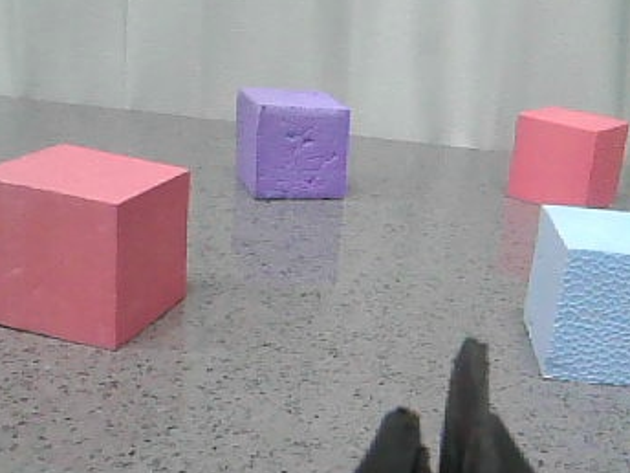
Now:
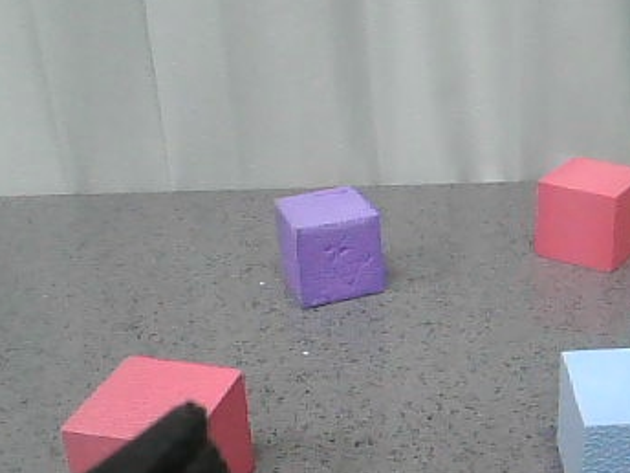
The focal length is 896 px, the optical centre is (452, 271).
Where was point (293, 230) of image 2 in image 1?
[257, 107]
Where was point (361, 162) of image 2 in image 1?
hidden
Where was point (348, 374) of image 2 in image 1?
[299, 248]
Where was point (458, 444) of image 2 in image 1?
[416, 308]
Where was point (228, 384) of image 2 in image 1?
[171, 175]
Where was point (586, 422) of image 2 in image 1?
[570, 246]
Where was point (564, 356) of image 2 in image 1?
[546, 207]
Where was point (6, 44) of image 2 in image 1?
out of view
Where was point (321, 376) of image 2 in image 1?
[269, 246]
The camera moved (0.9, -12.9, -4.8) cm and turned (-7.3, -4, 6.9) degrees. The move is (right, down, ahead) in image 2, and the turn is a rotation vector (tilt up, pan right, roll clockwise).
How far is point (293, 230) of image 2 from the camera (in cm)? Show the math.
Match in image 1: (257, 107)
Lens distortion: small
With the camera's turn undone = (257, 107) rotated by (7.3, 4, -6.9) degrees = (291, 11)
Disparity in y = 11 - 230 = -219 px
Pixels from centre = 11 - 271 = -260 px
Depth = (focal length * move down - pixels from centre * move ahead) / disparity = (896 * (-12.9) - (-260) * (-4.8)) / (-219) = (-11558.4 - 1248) / (-219) = -12806.4 / (-219) = 58.5 cm
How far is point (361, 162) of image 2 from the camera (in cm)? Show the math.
Match in image 1: hidden, so can't triangulate
Estimated depth ≈ 80.2 cm
